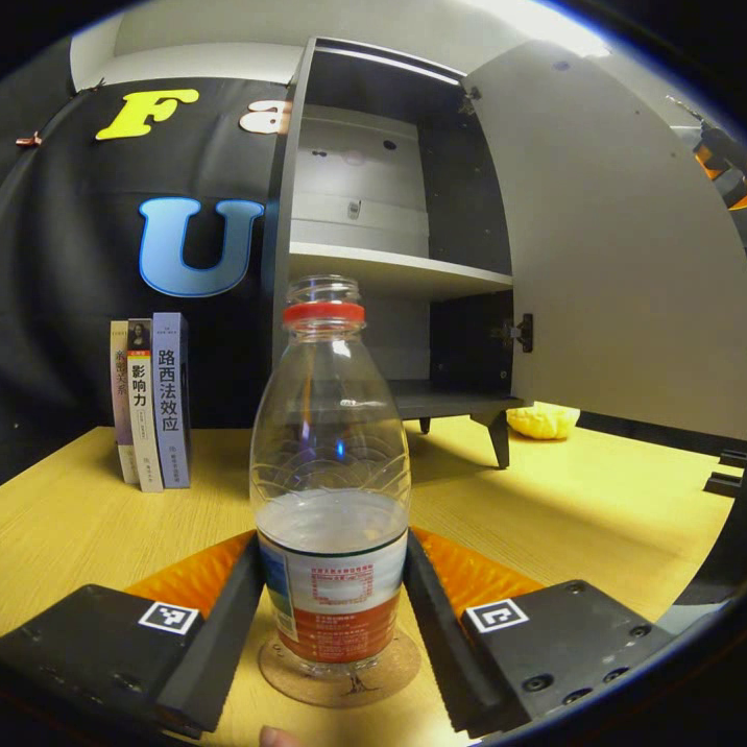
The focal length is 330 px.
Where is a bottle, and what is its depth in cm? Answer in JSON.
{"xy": [330, 472], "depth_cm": 10.1}
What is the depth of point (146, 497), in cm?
36.8
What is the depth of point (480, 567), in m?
0.091
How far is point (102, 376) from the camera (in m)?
0.656
